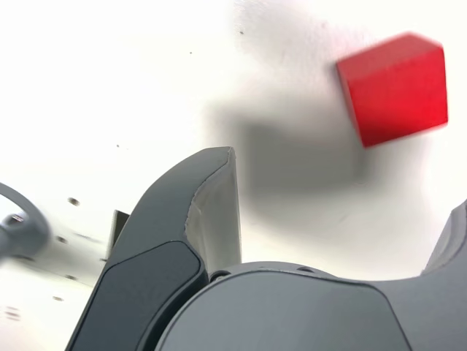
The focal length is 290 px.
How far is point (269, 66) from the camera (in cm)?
17.2
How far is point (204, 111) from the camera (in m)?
0.196
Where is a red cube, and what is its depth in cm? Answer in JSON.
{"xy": [392, 80], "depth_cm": 13.1}
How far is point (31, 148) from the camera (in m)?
0.237
